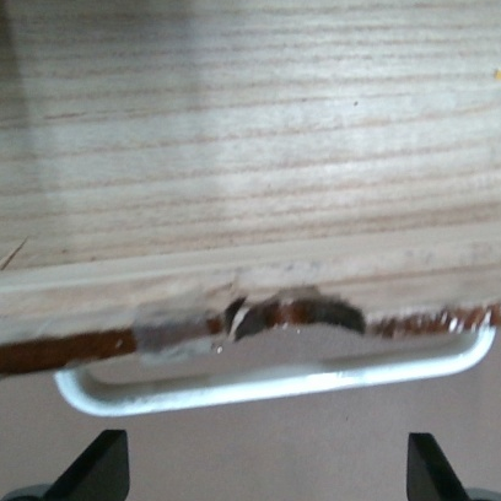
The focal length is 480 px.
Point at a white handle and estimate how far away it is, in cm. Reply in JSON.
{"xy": [92, 397], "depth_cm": 17.3}
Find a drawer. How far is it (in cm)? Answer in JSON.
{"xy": [161, 167], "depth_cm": 18.5}
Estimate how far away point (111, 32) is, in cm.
17.2
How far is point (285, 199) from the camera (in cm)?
19.3
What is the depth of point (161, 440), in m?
0.33
